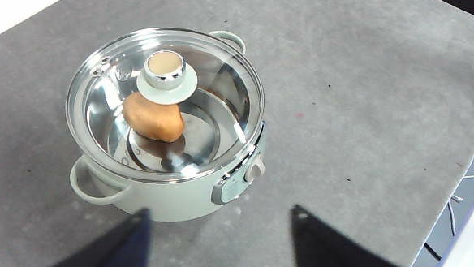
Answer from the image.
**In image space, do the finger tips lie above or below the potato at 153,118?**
The finger tips appear below the potato at 153,118 in the camera image.

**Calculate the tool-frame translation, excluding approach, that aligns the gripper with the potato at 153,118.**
Go 8.5 cm to the left and 6.3 cm down.

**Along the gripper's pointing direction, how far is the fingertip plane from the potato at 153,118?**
About 33.9 cm.

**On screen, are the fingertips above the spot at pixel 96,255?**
Yes.

